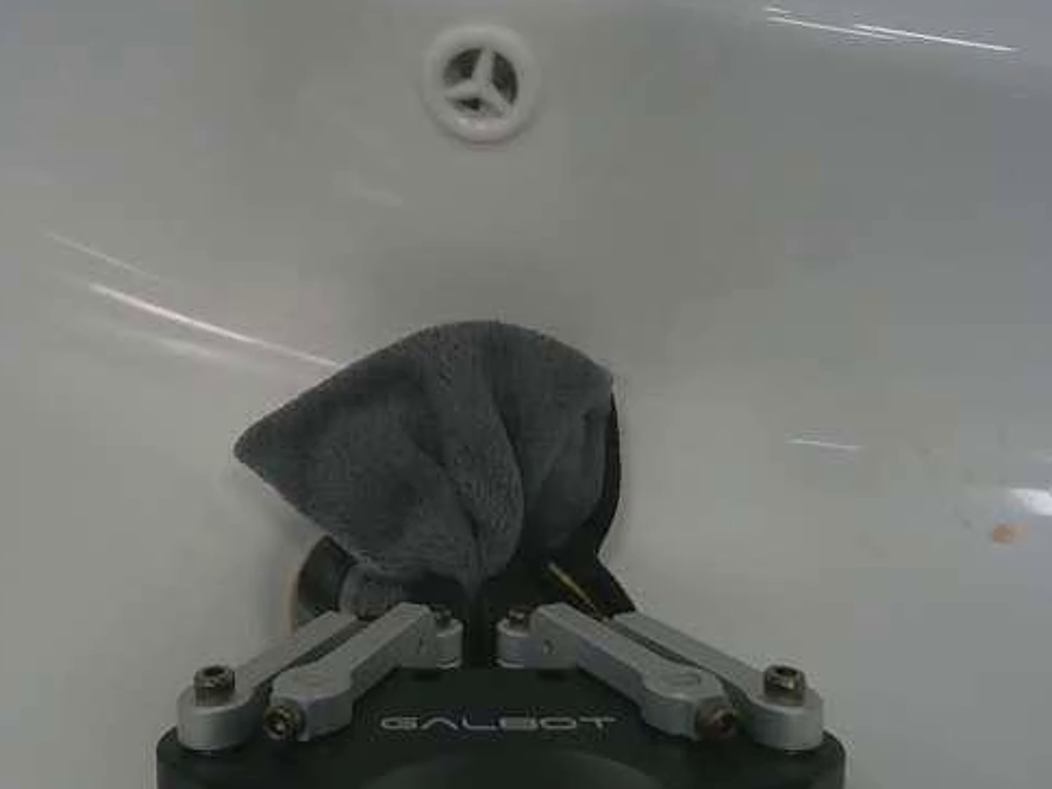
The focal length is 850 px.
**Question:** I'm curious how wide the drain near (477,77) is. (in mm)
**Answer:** I'd put it at 25 mm.

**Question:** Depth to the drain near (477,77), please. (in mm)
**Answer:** Close to 187 mm.

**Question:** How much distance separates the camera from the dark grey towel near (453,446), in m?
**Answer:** 0.182 m or so.

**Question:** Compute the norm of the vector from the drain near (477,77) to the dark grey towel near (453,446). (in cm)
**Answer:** approx 8.2 cm

